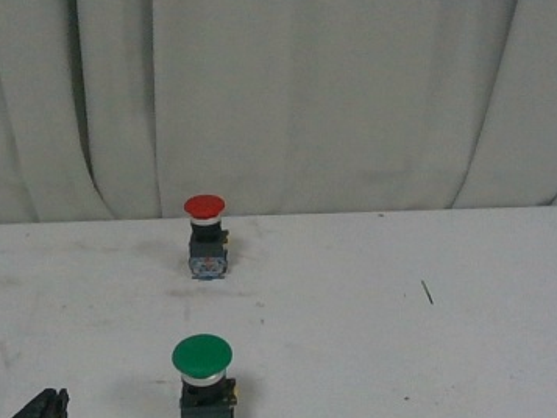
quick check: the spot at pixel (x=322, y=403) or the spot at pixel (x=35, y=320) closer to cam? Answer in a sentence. Measured from the camera, the closer of the spot at pixel (x=322, y=403) and the spot at pixel (x=35, y=320) is the spot at pixel (x=322, y=403).
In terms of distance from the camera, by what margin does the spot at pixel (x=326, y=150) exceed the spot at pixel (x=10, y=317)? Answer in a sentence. Subtracting the depth of the spot at pixel (x=10, y=317) from that of the spot at pixel (x=326, y=150) gives 4.9 inches.
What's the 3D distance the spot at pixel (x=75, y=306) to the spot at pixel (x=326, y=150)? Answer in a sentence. distance from the spot at pixel (x=75, y=306) to the spot at pixel (x=326, y=150) is roughly 11.9 inches
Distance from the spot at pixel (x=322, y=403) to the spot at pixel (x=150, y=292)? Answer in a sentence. Going straight from the spot at pixel (x=150, y=292) to the spot at pixel (x=322, y=403) covers 8.3 inches.
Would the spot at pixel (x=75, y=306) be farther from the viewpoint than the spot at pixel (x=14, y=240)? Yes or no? No
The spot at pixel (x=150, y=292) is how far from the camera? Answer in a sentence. The spot at pixel (x=150, y=292) sits 22.9 inches from the camera.
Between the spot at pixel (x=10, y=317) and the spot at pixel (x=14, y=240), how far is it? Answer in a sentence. The distance of the spot at pixel (x=14, y=240) from the spot at pixel (x=10, y=317) is about 5.8 inches.
